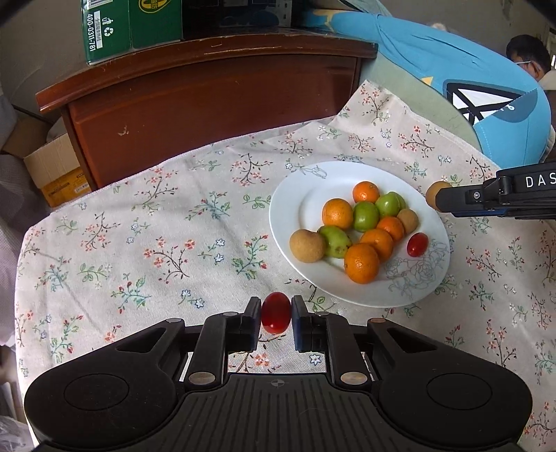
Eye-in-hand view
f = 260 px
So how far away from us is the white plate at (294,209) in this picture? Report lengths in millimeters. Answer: I'd say 270 mm.
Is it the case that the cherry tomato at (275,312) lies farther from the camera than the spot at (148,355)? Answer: Yes.
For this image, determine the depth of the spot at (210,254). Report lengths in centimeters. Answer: It's 23.7 cm away.
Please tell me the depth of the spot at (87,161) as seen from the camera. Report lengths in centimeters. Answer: Approximately 26.3 cm.
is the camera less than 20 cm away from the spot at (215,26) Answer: No.
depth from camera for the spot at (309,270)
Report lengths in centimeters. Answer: Its depth is about 21.8 cm.
